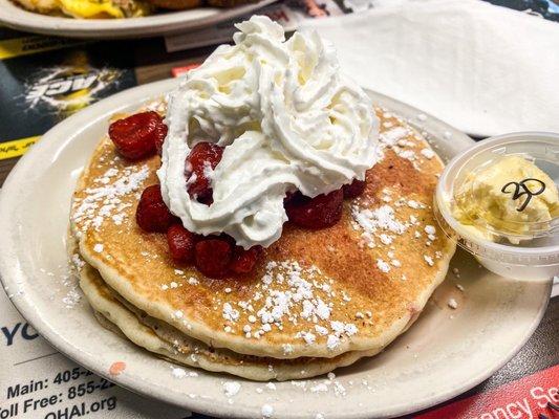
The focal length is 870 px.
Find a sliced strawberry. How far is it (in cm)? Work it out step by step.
Pixel: (200, 169)
Endpoints: (197, 199), (207, 142)
Apparent span = sqrt((207 - 197)**2 + (199 - 142)**2) = 58 px
Actual span ~ 2.4 cm
Depth = focal length * actual span / apparent span = 870 * 2.4 / 58 = 36.0 cm
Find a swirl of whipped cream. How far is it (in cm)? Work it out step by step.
Pixel: (266, 131)
Endpoints: (183, 221), (336, 58)
Apparent span = sqrt((336 - 183)**2 + (221 - 58)**2) = 224 px
Actual span ~ 9.7 cm
Depth = focal length * actual span / apparent span = 870 * 9.7 / 224 = 37.7 cm
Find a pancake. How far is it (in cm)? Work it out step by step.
Pixel: (288, 272)
Endpoints: (87, 260), (449, 260)
Apparent span = 449 - 87 = 362 px
Actual span ~ 15.3 cm
Depth = focal length * actual span / apparent span = 870 * 15.3 / 362 = 36.8 cm
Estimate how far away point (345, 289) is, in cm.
36.8
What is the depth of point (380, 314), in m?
0.36
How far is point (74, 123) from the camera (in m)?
0.46
